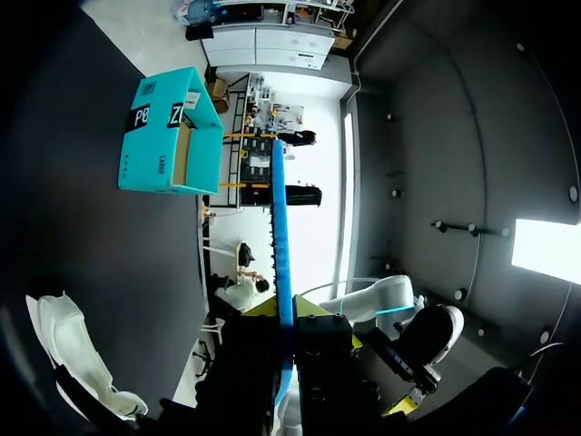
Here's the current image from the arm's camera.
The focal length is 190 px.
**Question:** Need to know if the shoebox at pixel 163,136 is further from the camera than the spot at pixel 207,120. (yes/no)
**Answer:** no

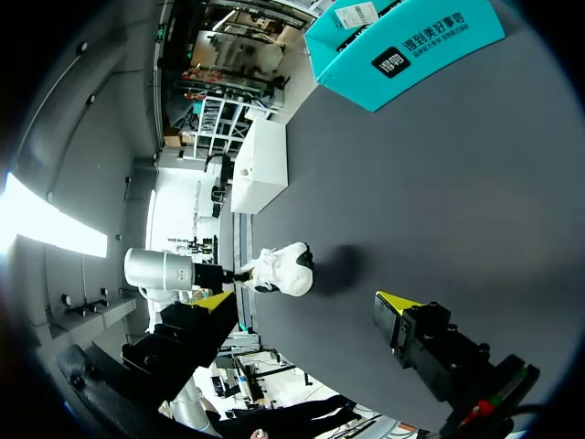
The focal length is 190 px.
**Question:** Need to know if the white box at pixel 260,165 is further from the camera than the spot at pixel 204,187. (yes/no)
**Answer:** no

